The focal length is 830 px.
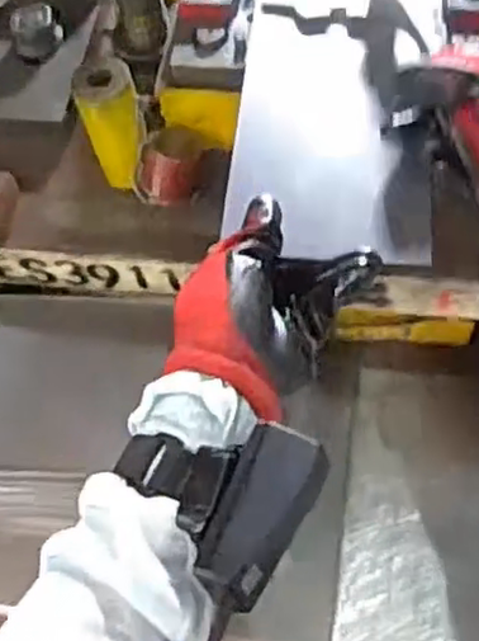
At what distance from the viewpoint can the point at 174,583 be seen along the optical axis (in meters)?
0.343

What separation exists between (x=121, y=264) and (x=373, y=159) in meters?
0.203

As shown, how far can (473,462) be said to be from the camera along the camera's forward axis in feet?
2.003

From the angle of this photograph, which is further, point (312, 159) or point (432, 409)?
point (432, 409)

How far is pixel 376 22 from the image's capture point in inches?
21.11

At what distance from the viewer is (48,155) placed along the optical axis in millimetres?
637

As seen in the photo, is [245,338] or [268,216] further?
[268,216]

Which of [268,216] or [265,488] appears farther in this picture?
[268,216]

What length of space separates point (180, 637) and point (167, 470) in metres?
0.066

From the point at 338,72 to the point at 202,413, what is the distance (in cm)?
25.6

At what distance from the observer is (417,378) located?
0.632 metres

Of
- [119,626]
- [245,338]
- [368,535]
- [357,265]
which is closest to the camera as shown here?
[119,626]

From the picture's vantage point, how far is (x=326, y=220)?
48.1 cm

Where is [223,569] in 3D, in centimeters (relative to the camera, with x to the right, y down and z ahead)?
(-0.6, 9.4, 33.1)

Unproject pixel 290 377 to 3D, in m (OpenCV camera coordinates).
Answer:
(0.027, 0.028, 0.430)

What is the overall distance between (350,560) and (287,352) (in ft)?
0.755

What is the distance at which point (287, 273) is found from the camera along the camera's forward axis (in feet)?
1.573

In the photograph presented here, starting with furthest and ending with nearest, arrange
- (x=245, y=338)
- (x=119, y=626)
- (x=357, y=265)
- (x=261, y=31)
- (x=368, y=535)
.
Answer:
(x=368, y=535) > (x=261, y=31) > (x=357, y=265) > (x=245, y=338) > (x=119, y=626)

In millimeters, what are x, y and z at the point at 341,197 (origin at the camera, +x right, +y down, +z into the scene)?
(60, -73, 484)

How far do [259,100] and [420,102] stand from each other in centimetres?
10.7

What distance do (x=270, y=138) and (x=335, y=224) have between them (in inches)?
2.80

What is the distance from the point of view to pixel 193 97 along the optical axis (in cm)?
57.0

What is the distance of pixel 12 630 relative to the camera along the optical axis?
336mm
